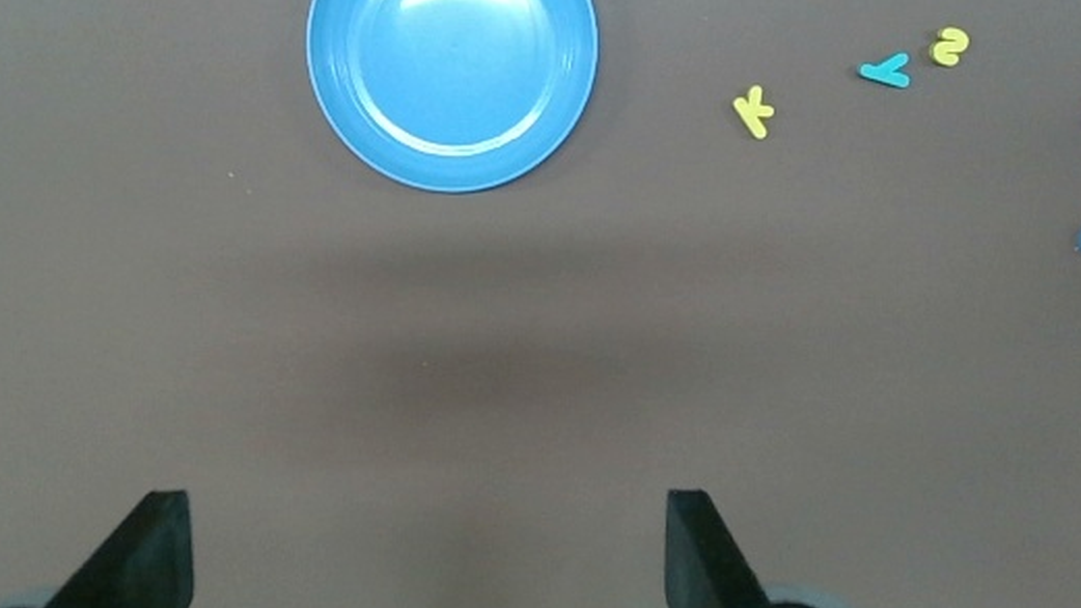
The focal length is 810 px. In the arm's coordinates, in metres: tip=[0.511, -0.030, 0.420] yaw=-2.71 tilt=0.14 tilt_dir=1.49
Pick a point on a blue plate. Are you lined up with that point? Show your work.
Blue plate: at (451, 42)
Spot straight below the gripper: (507, 170)
Offset right in the image ≈ -0.039 m
Offset up in the image ≈ 0.088 m
Image right, in the arm's axes = (cos(yaw), sin(yaw)) = (cos(-2.71), sin(-2.71)) = (-0.908, -0.418)
Image up, in the arm's axes = (-sin(yaw), cos(yaw)) = (0.418, -0.908)
Move = offset right * image right + offset up * image up = -0.039 * (-0.908, -0.418) + 0.088 * (0.418, -0.908) = (0.072, -0.064) m
Target = tip + move = (0.511, -0.030) + (0.072, -0.064) = (0.583, -0.094) m
Distance to move = sqrt(0.072^2 + (-0.064)^2) = 0.096 m
Lined up (within 0.02 m)? 0.096 >= 0.02, so no
